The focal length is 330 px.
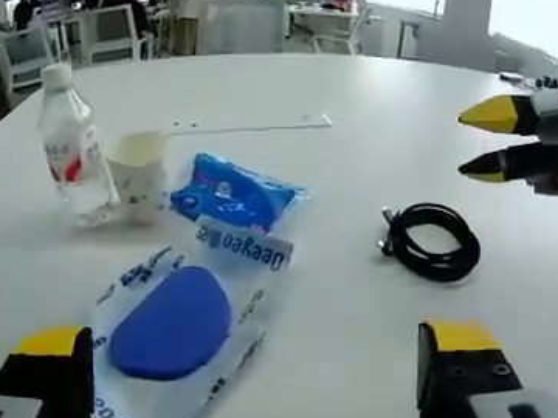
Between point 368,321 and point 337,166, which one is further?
point 337,166

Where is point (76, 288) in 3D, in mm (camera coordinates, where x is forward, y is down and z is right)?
(254, 77, -184)

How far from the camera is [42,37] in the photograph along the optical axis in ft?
6.264

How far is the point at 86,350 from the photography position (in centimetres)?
8.7

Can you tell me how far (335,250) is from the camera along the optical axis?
0.320m

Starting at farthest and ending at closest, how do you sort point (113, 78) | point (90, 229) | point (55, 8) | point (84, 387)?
point (55, 8) > point (113, 78) > point (90, 229) > point (84, 387)

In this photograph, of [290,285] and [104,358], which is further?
[290,285]

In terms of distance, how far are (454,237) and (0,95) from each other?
390.2cm

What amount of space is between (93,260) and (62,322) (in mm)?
76

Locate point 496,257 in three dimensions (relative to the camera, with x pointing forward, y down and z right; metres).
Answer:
(0.312, 0.060, 0.250)

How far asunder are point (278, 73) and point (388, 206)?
1.881 ft

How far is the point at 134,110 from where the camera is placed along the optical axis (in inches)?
22.96

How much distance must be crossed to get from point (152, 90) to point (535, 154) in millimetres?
738

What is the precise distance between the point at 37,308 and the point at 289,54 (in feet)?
3.311

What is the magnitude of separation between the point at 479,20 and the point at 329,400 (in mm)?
3078

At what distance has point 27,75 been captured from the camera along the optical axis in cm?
201.0

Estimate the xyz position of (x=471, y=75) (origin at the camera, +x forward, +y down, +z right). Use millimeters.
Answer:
(1077, -521, 795)

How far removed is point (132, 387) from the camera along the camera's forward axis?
0.616 feet

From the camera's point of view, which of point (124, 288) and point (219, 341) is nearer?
point (219, 341)

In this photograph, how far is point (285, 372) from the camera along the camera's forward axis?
0.218 metres

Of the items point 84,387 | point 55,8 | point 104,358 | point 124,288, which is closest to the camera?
point 84,387

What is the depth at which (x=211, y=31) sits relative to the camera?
149.6 centimetres

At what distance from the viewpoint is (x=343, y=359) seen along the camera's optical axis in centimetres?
22.7
